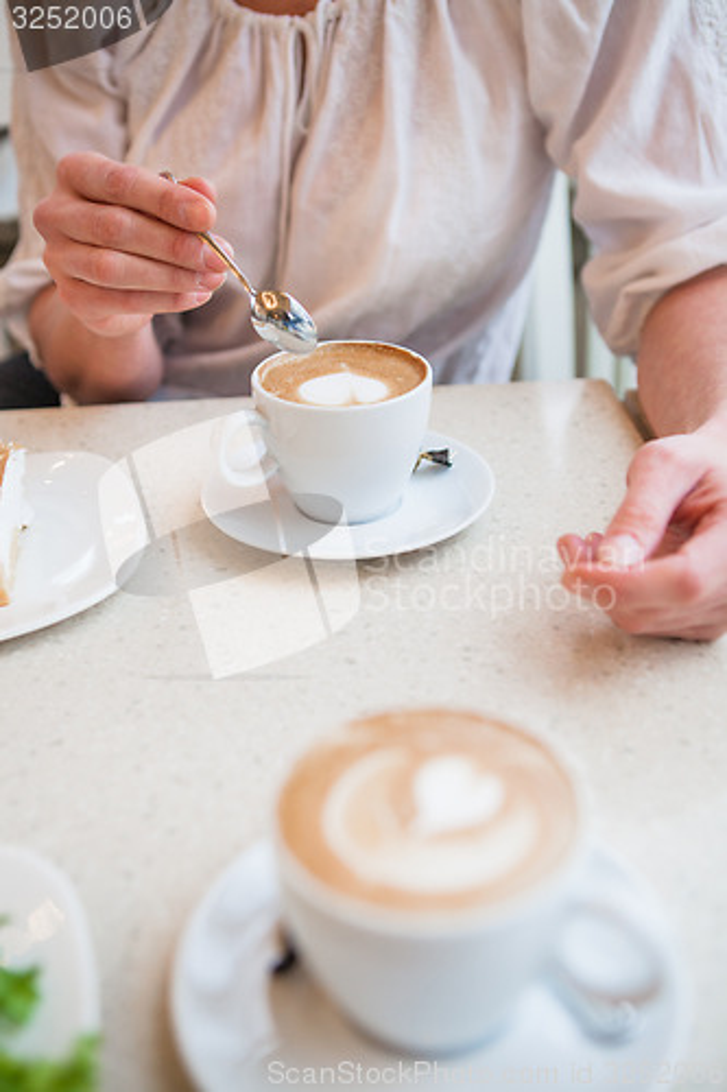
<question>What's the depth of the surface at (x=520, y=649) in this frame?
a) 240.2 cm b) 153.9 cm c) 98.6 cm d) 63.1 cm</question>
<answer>d)</answer>
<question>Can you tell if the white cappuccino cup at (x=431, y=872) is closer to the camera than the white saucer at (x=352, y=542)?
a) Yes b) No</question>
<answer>a)</answer>
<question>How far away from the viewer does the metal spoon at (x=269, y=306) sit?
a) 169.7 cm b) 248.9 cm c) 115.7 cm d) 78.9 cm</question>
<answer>d)</answer>
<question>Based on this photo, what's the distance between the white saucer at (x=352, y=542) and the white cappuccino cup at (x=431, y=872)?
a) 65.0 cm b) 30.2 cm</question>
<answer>b)</answer>
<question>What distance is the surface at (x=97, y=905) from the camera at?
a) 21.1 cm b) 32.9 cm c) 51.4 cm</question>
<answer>c)</answer>
